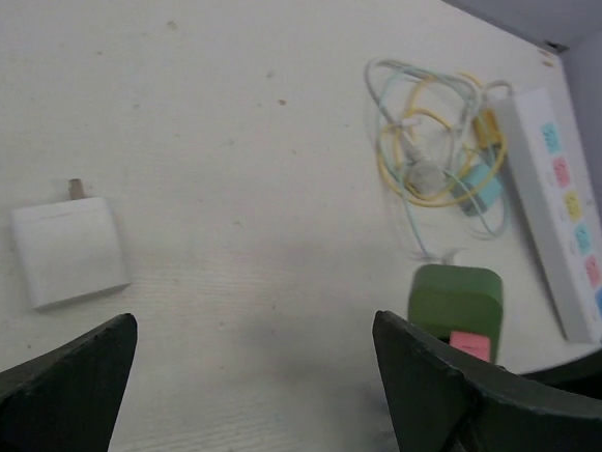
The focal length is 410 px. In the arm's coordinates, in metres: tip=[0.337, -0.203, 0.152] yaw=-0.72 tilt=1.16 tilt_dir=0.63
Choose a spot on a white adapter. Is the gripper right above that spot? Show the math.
White adapter: pixel (67, 243)
Going straight down, the gripper lands at: (167, 337)
Error right in the image ≈ -0.066 m
Error up in the image ≈ 0.048 m
Image right, in the arm's axes = (cos(yaw), sin(yaw)) = (cos(-0.72), sin(-0.72)) = (0.752, -0.659)
Image up, in the arm's axes = (-sin(yaw), cos(yaw)) = (0.659, 0.752)
Move = error right × image right + error up × image up = -0.066 × (0.752, -0.659) + 0.048 × (0.659, 0.752) = (-0.018, 0.080) m
Target = tip + move = (0.337, -0.203) + (-0.018, 0.080) = (0.319, -0.123) m
Length of the move = √((-0.018)² + 0.080²) = 0.082 m
Lined up (within 0.02 m)? 0.082 ≥ 0.02, so no
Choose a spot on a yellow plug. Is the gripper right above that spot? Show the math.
Yellow plug: pixel (486, 129)
Going straight down, the gripper lands at: (167, 337)
Error right in the image ≈ 0.351 m
Error up in the image ≈ 0.248 m
Image right, in the arm's axes = (cos(yaw), sin(yaw)) = (cos(-0.72), sin(-0.72)) = (0.752, -0.659)
Image up, in the arm's axes = (-sin(yaw), cos(yaw)) = (0.659, 0.752)
Move = error right × image right + error up × image up = 0.351 × (0.752, -0.659) + 0.248 × (0.659, 0.752) = (0.427, -0.045) m
Target = tip + move = (0.337, -0.203) + (0.427, -0.045) = (0.764, -0.248) m
Length of the move = √(0.427² + (-0.045)²) = 0.429 m
Lined up (within 0.02 m)? 0.429 ≥ 0.02, so no
